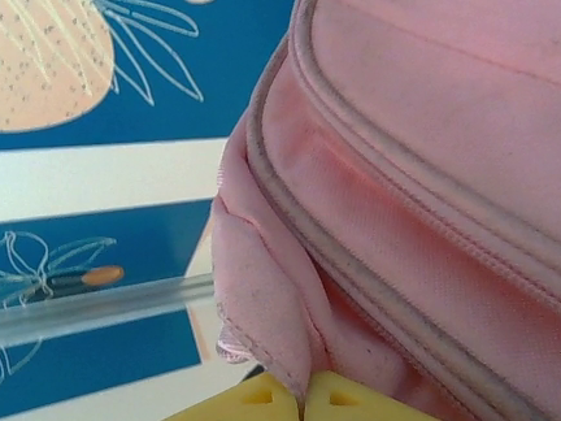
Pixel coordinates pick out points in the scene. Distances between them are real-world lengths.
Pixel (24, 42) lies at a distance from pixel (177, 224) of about 35.3 cm.
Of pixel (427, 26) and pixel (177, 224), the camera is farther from pixel (177, 224).
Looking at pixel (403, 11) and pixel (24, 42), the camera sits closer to pixel (403, 11).
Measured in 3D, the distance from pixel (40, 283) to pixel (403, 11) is 69.7 cm.
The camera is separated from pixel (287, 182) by 12.7 cm.
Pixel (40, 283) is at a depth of 71.3 cm.
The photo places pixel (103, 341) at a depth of 80.3 cm.
